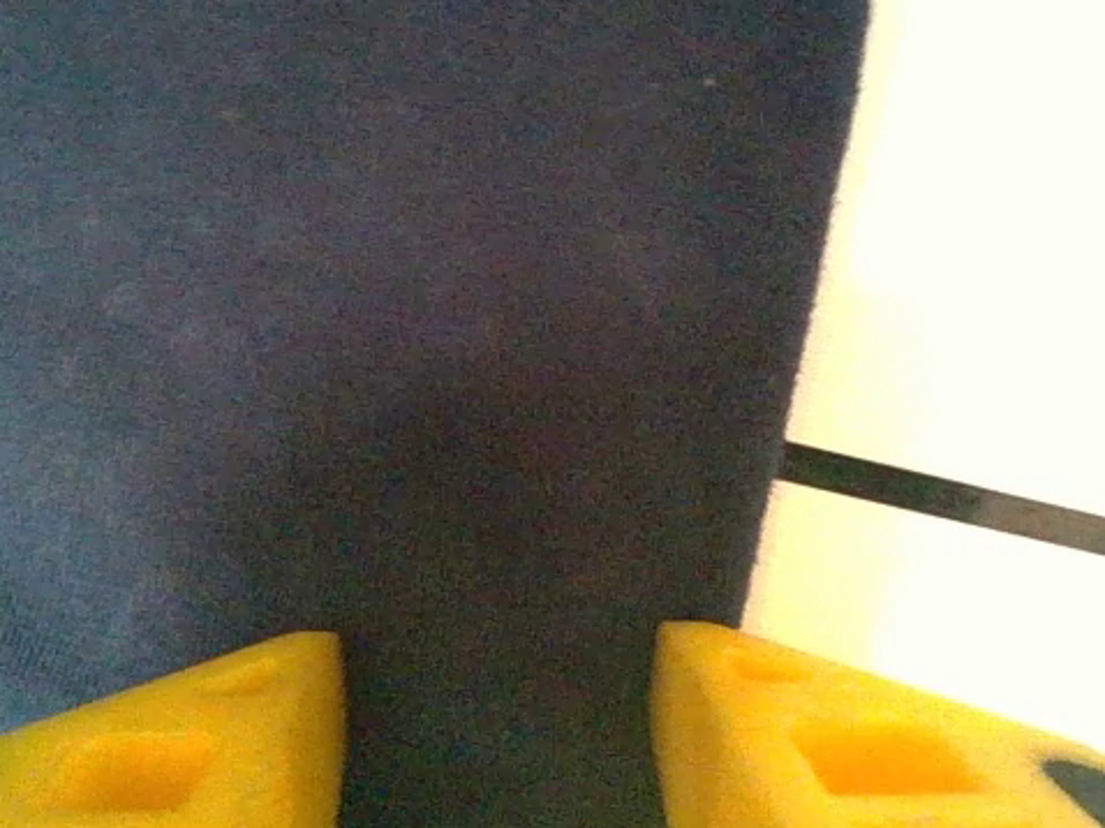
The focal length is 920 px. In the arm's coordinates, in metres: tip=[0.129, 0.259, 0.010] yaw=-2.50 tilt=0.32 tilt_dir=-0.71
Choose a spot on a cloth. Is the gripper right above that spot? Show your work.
Cloth: pixel (320, 195)
Where the gripper would land: (501, 667)
Gap right in the picture ~ -0.017 m
Gap up in the picture ~ 0.049 m
Picture right, in the arm's axes = (cos(yaw), sin(yaw)) = (cos(-2.50), sin(-2.50)) = (-0.801, -0.598)
Picture up, in the arm's axes = (-sin(yaw), cos(yaw)) = (0.598, -0.801)
Move = gap right * picture right + gap up * picture up = -0.017 * (-0.801, -0.598) + 0.049 * (0.598, -0.801) = (0.043, -0.029) m
Goal = tip + move = (0.129, 0.259) + (0.043, -0.029) = (0.172, 0.230) m
Distance to move = sqrt(0.043**2 + (-0.029)**2) = 0.052 m
Lined up (within 0.02 m)? 0.052 >= 0.02, so no
